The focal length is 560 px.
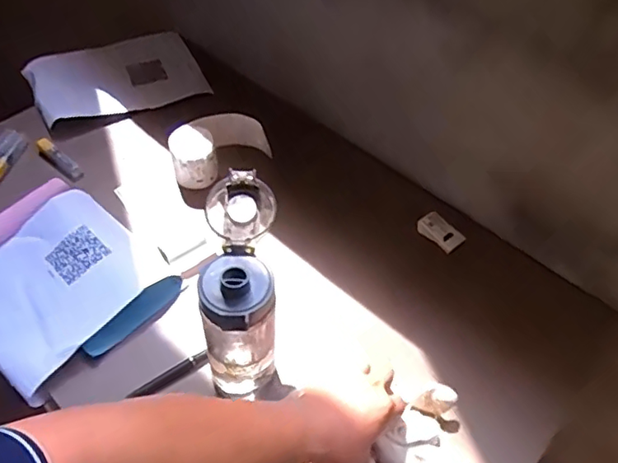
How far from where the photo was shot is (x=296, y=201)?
0.937 metres

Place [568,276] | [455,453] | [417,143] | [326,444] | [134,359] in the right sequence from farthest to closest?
1. [417,143]
2. [568,276]
3. [134,359]
4. [455,453]
5. [326,444]

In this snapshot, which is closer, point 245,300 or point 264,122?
point 245,300

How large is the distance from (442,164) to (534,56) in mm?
226

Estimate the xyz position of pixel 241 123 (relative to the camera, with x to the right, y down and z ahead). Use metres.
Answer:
(-0.100, -0.162, 0.828)

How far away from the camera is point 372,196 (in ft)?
3.036

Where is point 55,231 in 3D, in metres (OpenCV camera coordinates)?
(-0.331, 0.001, 0.725)

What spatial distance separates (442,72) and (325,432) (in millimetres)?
488

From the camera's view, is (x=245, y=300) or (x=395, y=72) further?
(x=395, y=72)

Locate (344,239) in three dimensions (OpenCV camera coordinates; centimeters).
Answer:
(6.1, 1.4, 97.3)

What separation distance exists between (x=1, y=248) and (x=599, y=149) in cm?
73.0

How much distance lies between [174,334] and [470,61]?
1.644 ft

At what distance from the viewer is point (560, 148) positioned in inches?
25.63

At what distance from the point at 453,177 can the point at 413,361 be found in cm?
28.1

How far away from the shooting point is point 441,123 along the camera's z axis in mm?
779

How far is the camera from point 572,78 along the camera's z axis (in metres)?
0.599

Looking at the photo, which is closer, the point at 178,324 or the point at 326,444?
the point at 326,444

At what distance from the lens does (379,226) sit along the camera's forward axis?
95.1 cm

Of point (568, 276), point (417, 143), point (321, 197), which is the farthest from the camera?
point (321, 197)

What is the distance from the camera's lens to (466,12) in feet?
2.146

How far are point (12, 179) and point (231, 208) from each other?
0.469 m

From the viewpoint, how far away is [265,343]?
22.58 inches

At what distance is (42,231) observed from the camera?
0.730 m
